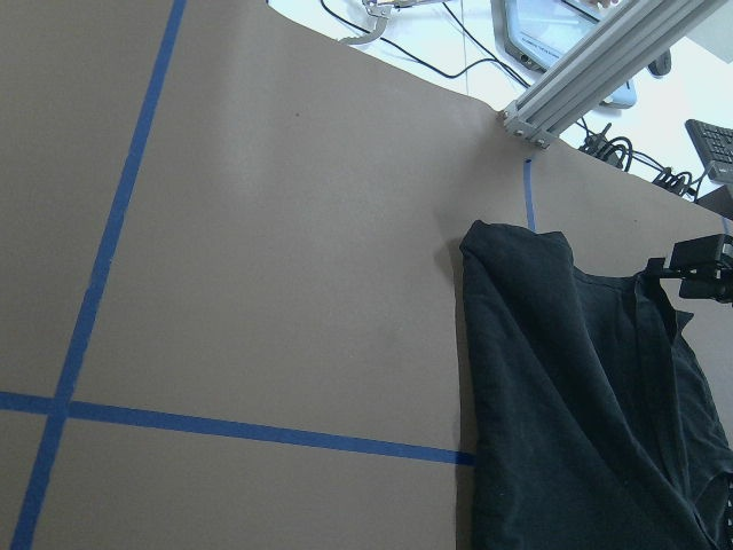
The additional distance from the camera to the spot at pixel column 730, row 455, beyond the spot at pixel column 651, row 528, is 9.1 centimetres.
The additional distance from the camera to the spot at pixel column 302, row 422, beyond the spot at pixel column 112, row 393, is 5.0 centimetres.
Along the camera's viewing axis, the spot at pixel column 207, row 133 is 43.7 centimetres out.
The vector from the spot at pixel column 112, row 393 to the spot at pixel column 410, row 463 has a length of 21.8 centimetres.
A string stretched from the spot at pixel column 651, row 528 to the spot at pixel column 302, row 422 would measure 34.6 centimetres.
